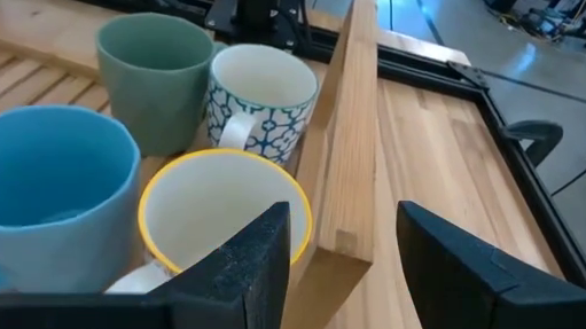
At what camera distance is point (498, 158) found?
0.48m

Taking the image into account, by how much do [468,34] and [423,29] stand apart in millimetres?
563

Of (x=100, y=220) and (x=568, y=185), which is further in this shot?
(x=568, y=185)

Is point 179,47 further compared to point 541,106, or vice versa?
point 541,106

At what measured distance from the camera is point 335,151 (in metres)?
0.16

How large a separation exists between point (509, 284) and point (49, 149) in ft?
0.83

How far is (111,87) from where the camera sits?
0.907 feet

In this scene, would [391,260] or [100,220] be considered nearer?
[100,220]

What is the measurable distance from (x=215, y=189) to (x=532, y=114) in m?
3.16

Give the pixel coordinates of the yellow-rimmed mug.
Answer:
[218,218]

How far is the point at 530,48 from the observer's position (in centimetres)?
376.5

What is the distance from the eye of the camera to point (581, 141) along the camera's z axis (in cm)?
265.9

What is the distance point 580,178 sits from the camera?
239.6cm

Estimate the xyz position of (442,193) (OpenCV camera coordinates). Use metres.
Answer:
(0.167, 0.032, 0.410)

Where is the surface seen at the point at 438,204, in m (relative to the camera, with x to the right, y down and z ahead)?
(0.157, 0.043, 0.394)

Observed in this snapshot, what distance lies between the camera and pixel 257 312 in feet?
0.22

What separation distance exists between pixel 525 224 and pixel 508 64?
3.51 metres

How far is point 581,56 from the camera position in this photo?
403.4 centimetres
